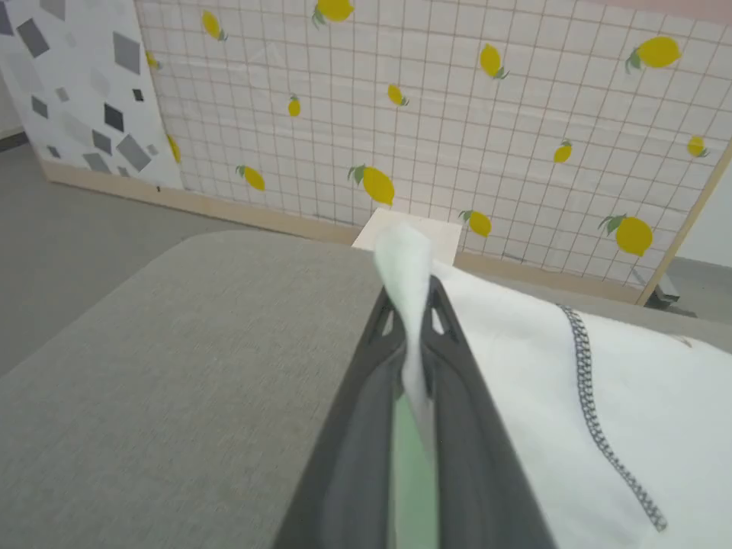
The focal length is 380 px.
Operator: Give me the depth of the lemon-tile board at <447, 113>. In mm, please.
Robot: It's roughly 742 millimetres from the lens.
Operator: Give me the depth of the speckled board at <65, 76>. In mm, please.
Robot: It's roughly 965 millimetres from the lens.
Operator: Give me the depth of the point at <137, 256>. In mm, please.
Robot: It's roughly 968 millimetres from the lens.
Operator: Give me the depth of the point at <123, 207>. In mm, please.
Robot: It's roughly 1153 millimetres from the lens.
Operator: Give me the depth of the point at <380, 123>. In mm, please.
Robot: It's roughly 798 millimetres from the lens.
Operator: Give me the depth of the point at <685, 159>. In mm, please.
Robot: It's roughly 643 millimetres from the lens.
